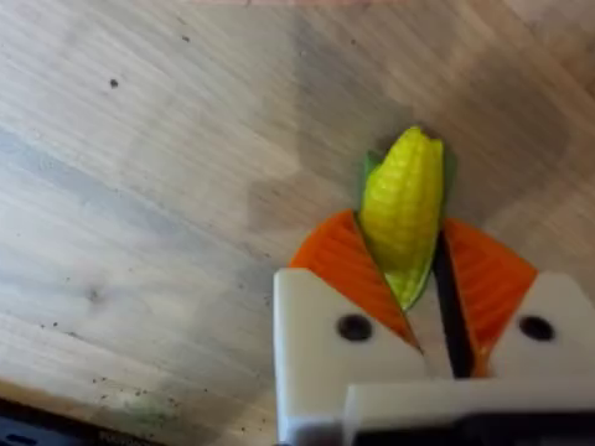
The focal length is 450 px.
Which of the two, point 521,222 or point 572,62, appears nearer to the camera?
point 572,62

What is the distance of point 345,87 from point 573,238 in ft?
0.477

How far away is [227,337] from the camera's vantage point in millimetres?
232

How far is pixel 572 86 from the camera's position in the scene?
0.197m

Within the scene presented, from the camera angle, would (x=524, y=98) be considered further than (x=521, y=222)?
No

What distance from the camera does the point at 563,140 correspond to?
20.9 cm

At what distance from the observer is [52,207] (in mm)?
189

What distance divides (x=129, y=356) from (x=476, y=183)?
0.191 m

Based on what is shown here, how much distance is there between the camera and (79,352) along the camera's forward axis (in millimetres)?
224

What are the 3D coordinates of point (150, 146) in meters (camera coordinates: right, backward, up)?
(-0.060, -0.184, 0.031)

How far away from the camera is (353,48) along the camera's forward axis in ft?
0.585

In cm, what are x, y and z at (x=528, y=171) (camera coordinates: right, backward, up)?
(10.8, -21.3, 2.4)

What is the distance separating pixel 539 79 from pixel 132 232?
188mm

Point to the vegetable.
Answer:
(404, 203)

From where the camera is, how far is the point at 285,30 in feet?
0.564

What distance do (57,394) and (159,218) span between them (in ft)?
0.390

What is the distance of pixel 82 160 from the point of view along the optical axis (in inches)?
7.19
